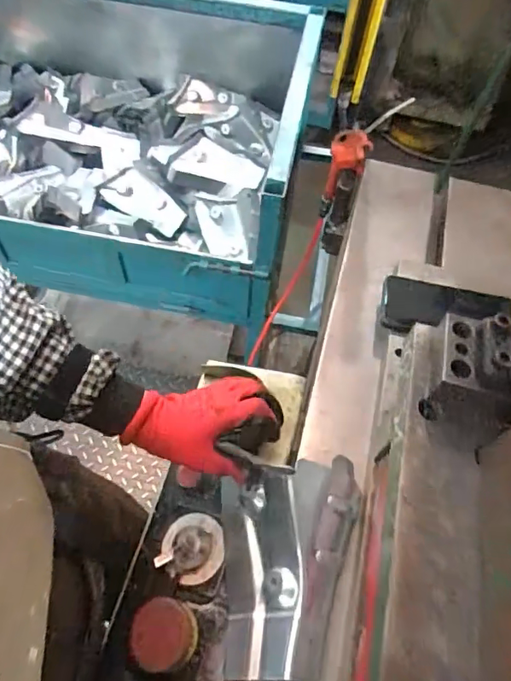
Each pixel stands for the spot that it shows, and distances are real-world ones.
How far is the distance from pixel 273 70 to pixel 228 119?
0.556ft

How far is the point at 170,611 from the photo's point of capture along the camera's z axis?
0.482 m

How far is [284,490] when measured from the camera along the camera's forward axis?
19.60 inches

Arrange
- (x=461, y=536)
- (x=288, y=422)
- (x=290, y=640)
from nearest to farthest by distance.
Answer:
(x=461, y=536) < (x=290, y=640) < (x=288, y=422)

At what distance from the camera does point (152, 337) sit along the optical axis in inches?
60.57

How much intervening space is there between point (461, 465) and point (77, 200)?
3.080ft

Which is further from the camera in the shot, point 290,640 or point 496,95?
point 496,95

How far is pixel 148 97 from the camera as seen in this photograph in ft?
4.158

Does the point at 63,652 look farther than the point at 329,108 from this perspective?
No

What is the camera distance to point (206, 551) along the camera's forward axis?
0.524 metres

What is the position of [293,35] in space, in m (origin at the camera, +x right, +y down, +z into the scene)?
(0.088, -0.722, 1.131)

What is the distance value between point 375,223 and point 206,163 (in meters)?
0.500

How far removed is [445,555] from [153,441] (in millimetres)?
261

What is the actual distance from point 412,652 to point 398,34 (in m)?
2.441

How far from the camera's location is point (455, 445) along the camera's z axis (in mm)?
433

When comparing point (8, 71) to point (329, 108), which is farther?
point (329, 108)

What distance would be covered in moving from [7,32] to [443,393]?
1.449 meters

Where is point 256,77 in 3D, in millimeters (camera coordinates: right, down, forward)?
(2, -673, 1225)

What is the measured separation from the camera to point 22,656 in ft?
0.864

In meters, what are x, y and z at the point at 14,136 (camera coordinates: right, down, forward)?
(-0.575, -0.489, 1.152)

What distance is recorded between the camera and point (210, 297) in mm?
1091

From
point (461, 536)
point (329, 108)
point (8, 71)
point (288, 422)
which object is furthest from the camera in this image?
point (329, 108)

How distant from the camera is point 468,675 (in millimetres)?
353
